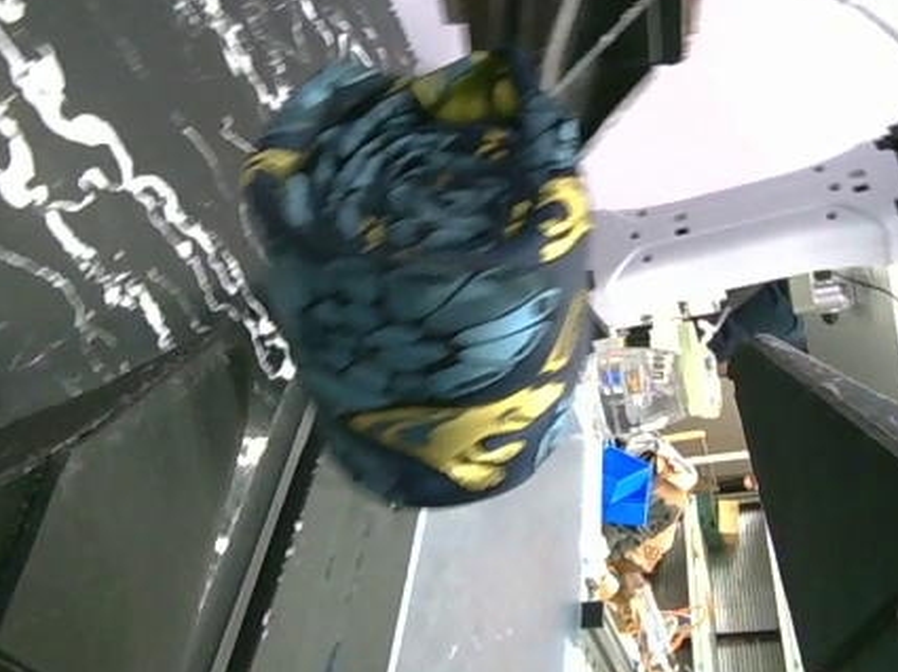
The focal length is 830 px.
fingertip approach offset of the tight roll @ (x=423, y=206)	1.0 in
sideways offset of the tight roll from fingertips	Left by 0.6 in
